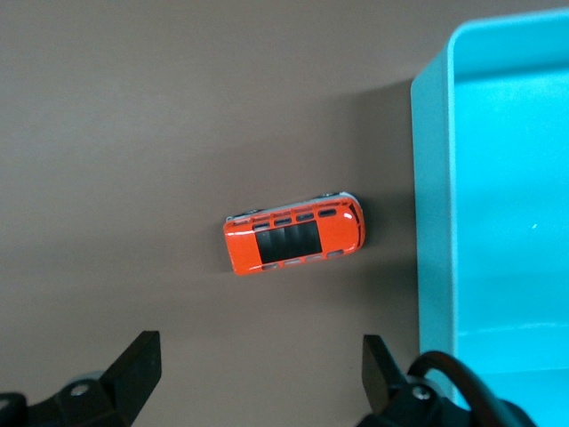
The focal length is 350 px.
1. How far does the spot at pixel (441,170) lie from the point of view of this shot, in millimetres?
The spot at pixel (441,170) is at a depth of 233 millimetres.
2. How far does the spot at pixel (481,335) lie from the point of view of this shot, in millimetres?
The spot at pixel (481,335) is at a depth of 343 millimetres.
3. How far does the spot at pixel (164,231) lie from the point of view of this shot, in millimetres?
The spot at pixel (164,231) is at a depth of 334 millimetres.
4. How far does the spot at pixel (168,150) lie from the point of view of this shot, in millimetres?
The spot at pixel (168,150) is at a depth of 320 millimetres.
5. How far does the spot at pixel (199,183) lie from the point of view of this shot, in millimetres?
The spot at pixel (199,183) is at a depth of 325 millimetres.
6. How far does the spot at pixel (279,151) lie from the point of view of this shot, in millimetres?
The spot at pixel (279,151) is at a depth of 318 millimetres.
